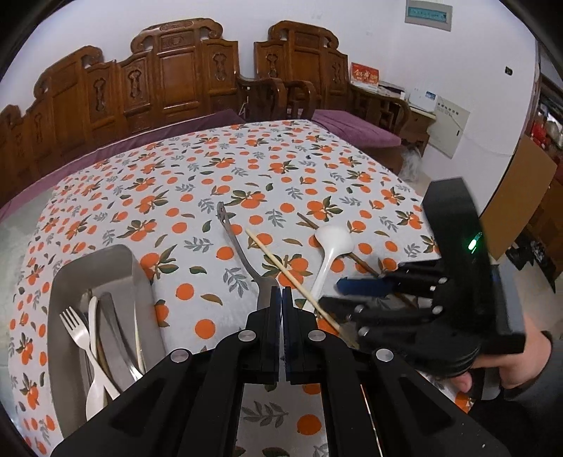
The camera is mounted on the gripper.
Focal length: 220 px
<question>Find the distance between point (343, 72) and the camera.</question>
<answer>1174 millimetres</answer>
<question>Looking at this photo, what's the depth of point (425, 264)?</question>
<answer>178 millimetres</answer>
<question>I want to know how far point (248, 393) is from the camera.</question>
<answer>151 millimetres</answer>
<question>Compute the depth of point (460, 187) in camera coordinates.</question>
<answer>81 millimetres</answer>
